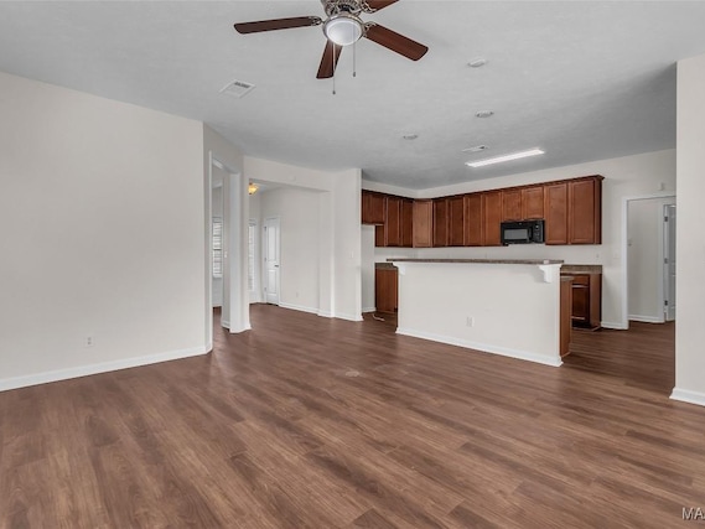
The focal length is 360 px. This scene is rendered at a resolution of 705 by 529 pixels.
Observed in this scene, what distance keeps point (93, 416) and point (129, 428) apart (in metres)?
0.40

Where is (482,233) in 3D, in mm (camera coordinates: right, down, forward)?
(2568, -607, 7045)

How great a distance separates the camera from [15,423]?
2.63 m

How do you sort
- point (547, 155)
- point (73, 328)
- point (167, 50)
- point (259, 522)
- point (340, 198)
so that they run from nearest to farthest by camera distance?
1. point (259, 522)
2. point (167, 50)
3. point (73, 328)
4. point (547, 155)
5. point (340, 198)

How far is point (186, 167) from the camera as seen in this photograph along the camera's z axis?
14.0ft

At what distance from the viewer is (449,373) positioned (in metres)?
3.59

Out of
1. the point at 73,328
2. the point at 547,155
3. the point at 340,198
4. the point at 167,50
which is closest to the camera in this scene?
the point at 167,50

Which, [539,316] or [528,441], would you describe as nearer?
[528,441]

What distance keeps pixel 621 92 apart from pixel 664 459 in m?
3.16

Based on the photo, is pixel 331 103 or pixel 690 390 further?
pixel 331 103

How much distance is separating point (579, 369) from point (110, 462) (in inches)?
157

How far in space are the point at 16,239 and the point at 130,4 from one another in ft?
7.67

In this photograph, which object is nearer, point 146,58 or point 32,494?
point 32,494

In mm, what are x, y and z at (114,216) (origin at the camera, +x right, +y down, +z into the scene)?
(-2422, -493, 3807)

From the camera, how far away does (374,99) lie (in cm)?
359

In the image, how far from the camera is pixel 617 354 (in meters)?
4.15

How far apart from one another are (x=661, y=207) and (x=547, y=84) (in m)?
4.86

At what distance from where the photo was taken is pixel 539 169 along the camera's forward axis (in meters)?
6.37

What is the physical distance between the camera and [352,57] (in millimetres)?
2807

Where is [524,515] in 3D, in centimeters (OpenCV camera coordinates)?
(78, 113, 161)

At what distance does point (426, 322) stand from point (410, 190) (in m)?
4.18

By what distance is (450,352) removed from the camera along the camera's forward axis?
4.34 m

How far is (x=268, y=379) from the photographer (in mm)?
3466
